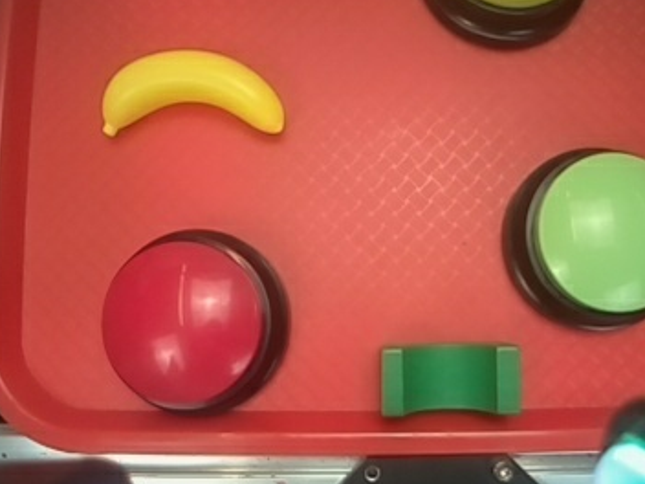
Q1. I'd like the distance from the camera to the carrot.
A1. No carrot in view.

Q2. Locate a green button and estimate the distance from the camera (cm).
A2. 612,233, 25.8 centimeters

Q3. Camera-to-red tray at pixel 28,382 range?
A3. ~28.1 centimeters.

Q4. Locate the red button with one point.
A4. 184,319

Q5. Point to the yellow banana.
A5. 191,92

